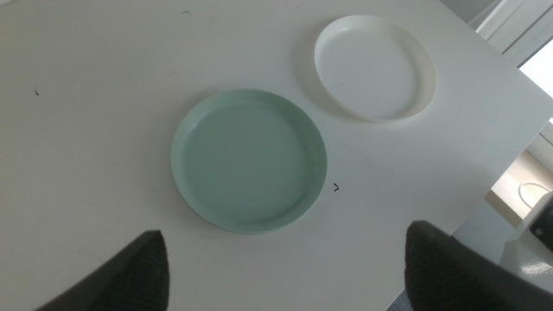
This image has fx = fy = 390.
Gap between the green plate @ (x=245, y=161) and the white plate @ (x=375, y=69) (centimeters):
7
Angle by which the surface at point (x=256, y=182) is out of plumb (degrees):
90
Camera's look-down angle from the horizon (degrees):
60
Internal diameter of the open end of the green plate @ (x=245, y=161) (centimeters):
19
